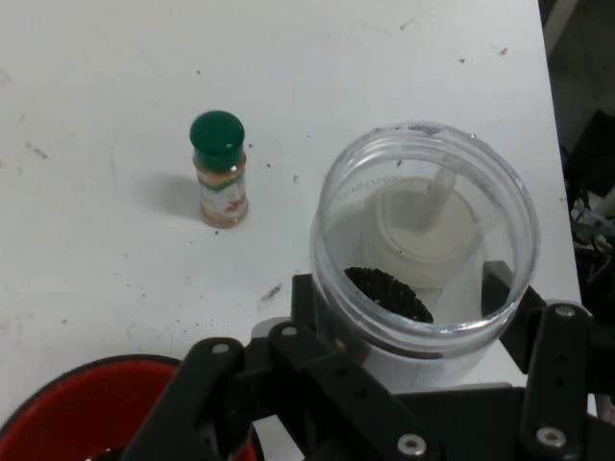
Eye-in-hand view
1. Where along the depth axis is the green cap near (216, 135), counting from the camera?
Close to 38.3 centimeters.
2. What is the distance between the camera and the red bowl near (67, 414)?
34.0 centimeters, roughly.
3. Depth to the spot at pixel (539, 148), please.
Depth: 52.9 centimeters.
4. What depth would a depth sensor at the camera report for the spot at pixel (555, 48)?
Estimated at 138.0 centimeters.
5. what is the distance from camera to the spot at pixel (47, 31) minus the distance to the spot at pixel (95, 404)
About 20.7 centimeters further away.
6. Is the spot at pixel (526, 109) more in the foreground than the spot at pixel (66, 424)?
No.
